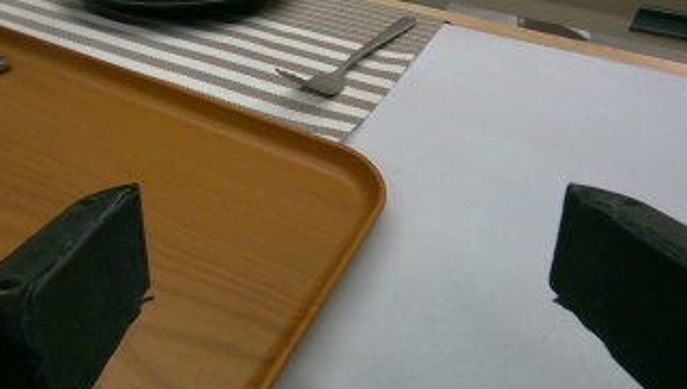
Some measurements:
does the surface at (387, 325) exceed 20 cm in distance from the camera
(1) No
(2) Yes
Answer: 1
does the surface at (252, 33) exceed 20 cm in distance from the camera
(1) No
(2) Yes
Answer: 2
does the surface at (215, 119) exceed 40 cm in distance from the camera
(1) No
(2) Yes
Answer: 1
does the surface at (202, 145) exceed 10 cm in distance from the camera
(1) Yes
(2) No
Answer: 1
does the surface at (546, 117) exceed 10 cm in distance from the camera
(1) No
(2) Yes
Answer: 2
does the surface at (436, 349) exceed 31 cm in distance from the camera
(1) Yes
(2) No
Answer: 2
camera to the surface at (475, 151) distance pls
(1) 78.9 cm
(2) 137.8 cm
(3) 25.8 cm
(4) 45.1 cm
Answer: 3
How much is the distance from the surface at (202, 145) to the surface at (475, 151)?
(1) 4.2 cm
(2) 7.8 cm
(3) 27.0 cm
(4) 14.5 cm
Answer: 4
